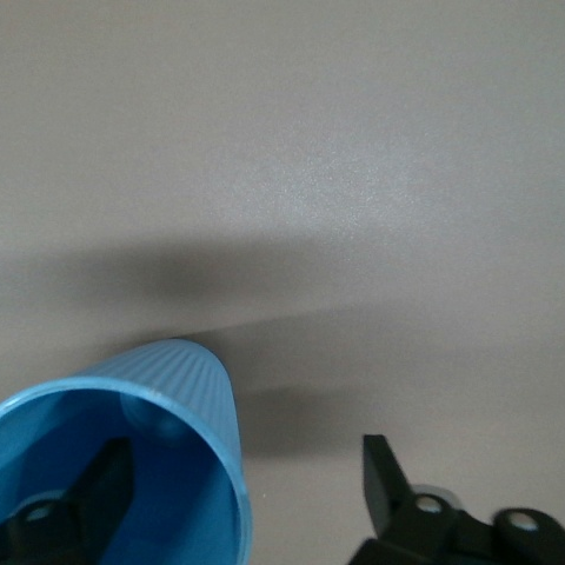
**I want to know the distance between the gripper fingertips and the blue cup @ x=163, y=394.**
About 57 millimetres straight-line.

